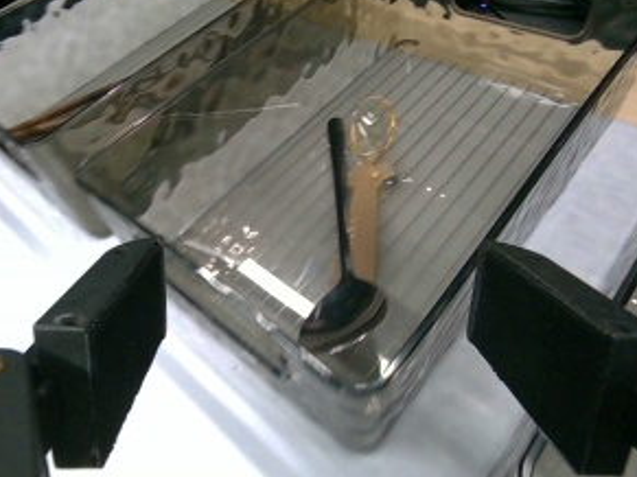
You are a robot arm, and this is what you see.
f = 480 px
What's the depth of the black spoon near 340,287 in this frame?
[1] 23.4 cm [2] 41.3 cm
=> 1
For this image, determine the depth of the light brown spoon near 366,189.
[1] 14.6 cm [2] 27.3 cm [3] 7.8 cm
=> 2
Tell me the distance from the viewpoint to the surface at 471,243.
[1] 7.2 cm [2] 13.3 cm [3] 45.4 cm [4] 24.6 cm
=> 4
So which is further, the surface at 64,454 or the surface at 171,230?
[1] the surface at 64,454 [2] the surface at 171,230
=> 2
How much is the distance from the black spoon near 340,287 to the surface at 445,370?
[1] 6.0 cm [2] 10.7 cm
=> 1
